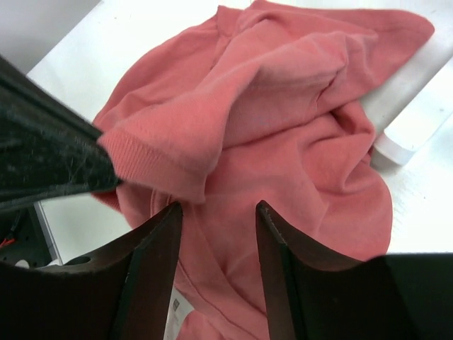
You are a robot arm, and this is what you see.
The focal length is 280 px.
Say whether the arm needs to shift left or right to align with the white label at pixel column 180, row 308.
Left.
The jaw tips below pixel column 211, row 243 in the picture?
No.
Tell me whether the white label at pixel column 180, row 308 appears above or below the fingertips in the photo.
Below.
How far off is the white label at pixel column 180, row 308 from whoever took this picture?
About 25 cm.
